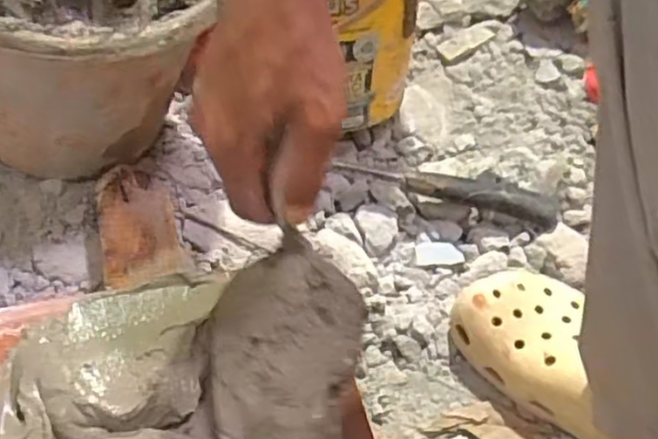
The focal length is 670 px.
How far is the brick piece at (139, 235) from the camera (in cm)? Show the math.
Endpoints: (124, 166), (124, 288)
Physical size ≈ 10.0 cm
Size in the image = 288 - 166 = 122 px
Distance from the camera = focal length × physical size / size in the image = 670 × 10.0 / 122 = 54.9 cm
